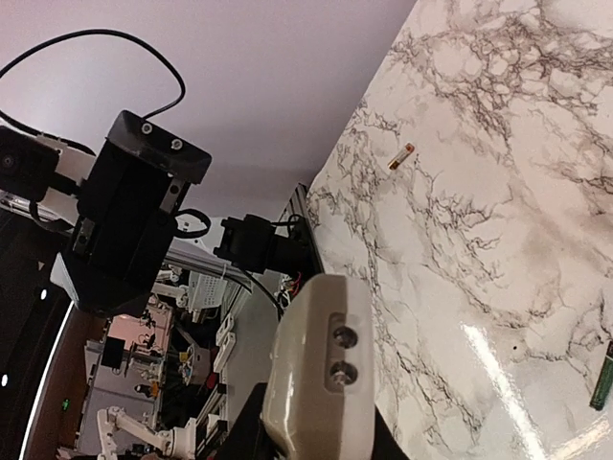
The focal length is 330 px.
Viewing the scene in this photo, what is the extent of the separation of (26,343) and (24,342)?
0.037m

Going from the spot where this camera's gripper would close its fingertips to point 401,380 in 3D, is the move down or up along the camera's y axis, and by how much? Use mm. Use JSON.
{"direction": "down", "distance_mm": 99}

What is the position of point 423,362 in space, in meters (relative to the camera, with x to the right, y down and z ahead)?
(0.115, 0.125, 0.273)

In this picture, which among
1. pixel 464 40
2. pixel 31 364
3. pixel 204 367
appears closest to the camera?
pixel 464 40

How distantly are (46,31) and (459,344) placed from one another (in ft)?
2.662

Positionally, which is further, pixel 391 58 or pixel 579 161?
pixel 391 58

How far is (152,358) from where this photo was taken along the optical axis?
9.624 feet

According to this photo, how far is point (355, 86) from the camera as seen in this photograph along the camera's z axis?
599 mm

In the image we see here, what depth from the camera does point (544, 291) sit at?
189mm

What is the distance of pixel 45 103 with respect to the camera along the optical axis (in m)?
0.520

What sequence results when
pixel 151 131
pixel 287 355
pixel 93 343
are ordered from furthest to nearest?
pixel 93 343, pixel 151 131, pixel 287 355

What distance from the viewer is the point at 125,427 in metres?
0.783

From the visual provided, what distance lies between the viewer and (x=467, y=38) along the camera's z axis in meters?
0.332

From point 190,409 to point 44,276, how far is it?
2936mm

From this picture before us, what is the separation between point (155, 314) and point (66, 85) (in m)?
3.482

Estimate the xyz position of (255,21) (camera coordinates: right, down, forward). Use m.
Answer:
(-0.079, -0.373, 0.516)

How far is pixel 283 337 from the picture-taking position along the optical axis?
0.071 m

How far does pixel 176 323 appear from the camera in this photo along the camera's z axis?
11.342 ft

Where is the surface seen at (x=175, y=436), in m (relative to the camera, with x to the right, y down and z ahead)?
(-0.387, 0.655, 0.846)

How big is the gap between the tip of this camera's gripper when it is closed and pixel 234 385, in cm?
73.9

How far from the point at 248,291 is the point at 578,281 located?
0.760 metres

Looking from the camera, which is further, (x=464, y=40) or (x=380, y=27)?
(x=380, y=27)

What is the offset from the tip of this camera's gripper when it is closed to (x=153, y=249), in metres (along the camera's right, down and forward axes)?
(-0.097, -0.037, 0.107)

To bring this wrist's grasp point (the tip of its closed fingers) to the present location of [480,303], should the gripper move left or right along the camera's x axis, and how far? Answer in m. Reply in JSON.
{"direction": "right", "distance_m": 0.148}

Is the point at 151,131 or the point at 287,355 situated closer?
the point at 287,355

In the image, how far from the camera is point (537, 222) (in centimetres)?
20.9

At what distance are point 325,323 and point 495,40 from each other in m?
0.386
